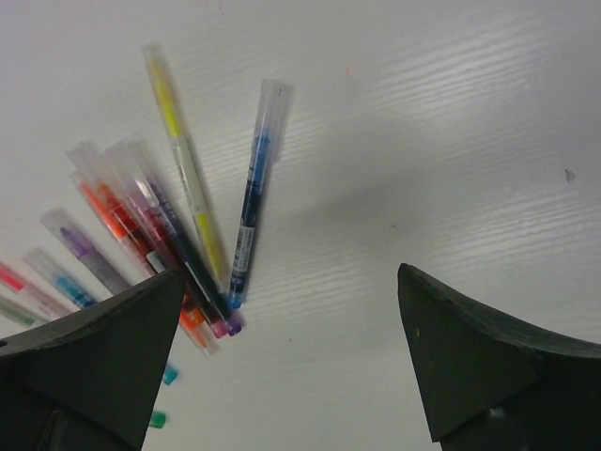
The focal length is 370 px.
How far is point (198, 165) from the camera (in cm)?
22.7
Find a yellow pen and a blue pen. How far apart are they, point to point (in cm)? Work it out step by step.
Yellow pen: at (155, 61), depth ≈ 21.7 cm
Blue pen: at (274, 93), depth ≈ 20.8 cm
Difference in the image plane ≈ 7.5 cm
Depth difference = 21.7 − 20.8 = 0.9 cm
Straight-line distance = √(difference in the image plane² + depth difference²) = √(7.5² + 0.9²) = 7.6 cm
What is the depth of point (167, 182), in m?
0.234
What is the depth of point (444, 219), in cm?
20.5
